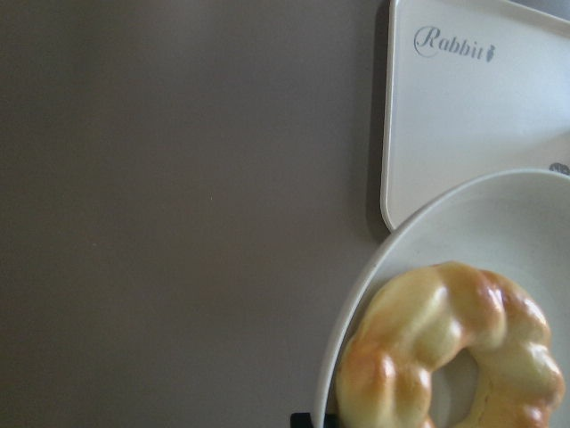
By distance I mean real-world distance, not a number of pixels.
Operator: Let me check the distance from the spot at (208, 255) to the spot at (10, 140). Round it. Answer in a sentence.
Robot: The 3D distance between the spot at (208, 255) and the spot at (10, 140) comes to 0.14 metres.
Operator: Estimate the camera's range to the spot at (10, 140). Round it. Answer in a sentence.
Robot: The camera sees the spot at (10, 140) at a depth of 0.25 metres.
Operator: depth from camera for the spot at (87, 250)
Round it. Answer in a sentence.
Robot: In camera coordinates, the spot at (87, 250) has a depth of 0.26 metres.
